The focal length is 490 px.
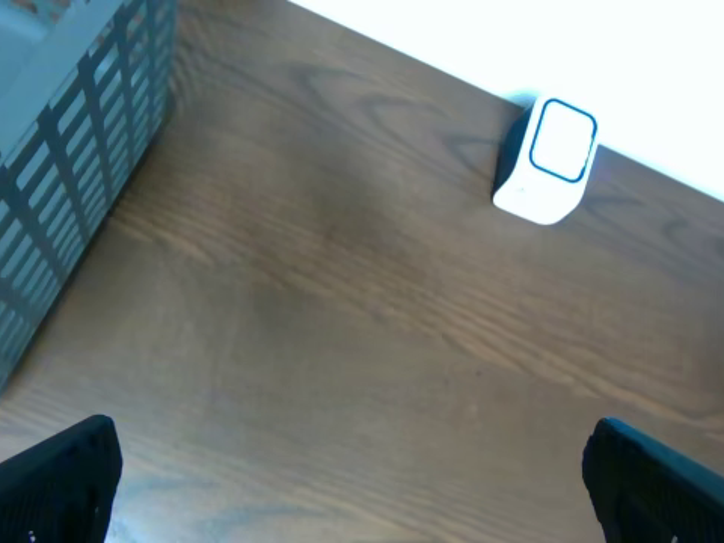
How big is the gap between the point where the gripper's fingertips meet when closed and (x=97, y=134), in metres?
0.296

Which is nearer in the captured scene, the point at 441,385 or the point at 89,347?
the point at 89,347

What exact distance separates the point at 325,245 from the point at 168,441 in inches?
9.26

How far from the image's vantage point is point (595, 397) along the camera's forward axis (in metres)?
0.550

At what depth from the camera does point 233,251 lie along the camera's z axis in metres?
0.478

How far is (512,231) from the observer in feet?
1.932

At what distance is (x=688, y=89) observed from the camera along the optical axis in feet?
1.886

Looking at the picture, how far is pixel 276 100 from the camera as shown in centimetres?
54.8

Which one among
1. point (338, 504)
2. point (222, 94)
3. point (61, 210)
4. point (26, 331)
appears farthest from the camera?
point (222, 94)

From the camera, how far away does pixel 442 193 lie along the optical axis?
1.888 feet

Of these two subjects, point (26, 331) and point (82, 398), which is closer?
point (26, 331)

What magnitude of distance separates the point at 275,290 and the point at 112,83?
238mm

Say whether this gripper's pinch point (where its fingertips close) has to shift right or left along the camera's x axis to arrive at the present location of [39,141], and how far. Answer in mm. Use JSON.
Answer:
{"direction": "left", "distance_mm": 155}

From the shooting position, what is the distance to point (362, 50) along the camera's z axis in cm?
60.8

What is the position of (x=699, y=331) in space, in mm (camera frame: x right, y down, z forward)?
(427, 76, 628)

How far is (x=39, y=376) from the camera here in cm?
39.5

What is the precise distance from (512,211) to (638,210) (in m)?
0.203

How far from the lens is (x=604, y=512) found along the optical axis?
0.091m

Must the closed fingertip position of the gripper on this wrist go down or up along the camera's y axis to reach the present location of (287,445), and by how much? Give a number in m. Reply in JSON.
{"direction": "down", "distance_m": 0.123}

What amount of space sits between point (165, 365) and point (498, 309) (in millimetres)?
349

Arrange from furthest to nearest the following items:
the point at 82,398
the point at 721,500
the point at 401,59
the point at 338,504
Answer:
the point at 401,59 → the point at 338,504 → the point at 82,398 → the point at 721,500

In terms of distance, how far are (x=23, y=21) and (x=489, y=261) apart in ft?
1.791

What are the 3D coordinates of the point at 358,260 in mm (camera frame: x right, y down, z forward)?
(-4, -12, 516)

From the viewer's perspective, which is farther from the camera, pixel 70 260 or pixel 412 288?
pixel 412 288

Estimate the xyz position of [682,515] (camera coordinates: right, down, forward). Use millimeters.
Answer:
(46, 35, 71)

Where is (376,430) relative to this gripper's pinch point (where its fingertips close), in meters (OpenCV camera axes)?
(0.017, 0.117, 0.371)

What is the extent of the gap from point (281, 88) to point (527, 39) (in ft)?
0.952
